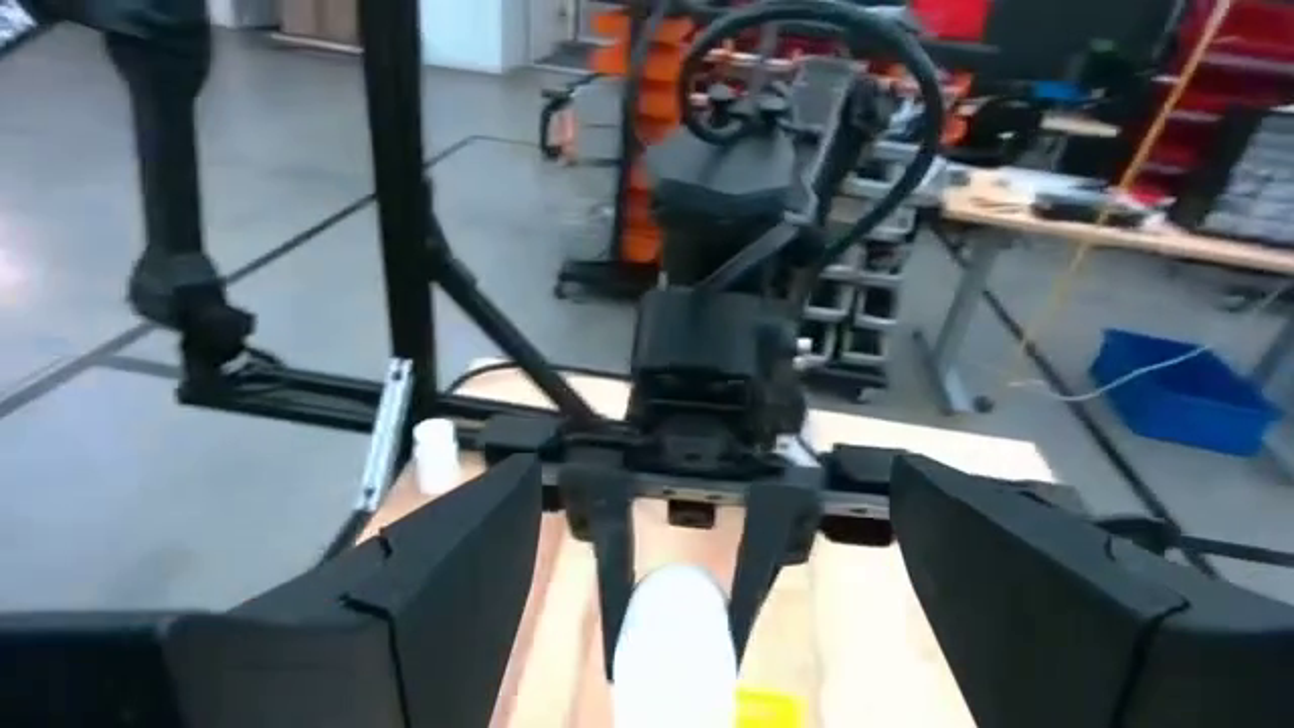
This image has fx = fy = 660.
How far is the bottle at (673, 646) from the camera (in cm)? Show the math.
True size ≈ 3.6 cm
Endpoints: (617, 646), (732, 646)
Size in pixels = 732 - 617 = 115 px
Distance from the camera = focal length * true size / size in pixels = 660 * 3.6 / 115 = 20.7 cm
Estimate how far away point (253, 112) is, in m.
4.623
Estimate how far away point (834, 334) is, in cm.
227.8
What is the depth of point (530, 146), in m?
4.433
